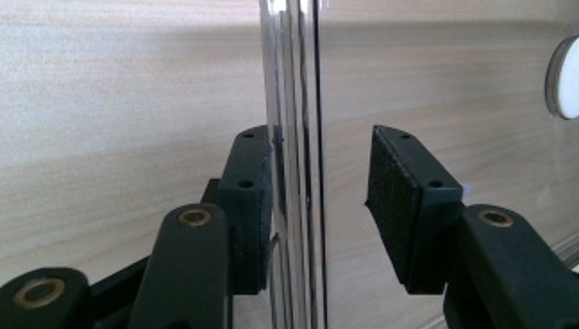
Relative to the camera, the spot at (9, 145) sits at a depth of 10.8 cm.
The range from the camera to the spot at (88, 2) is 12.4 cm.
The picture puts the spot at (27, 38) at a depth of 11.4 cm.
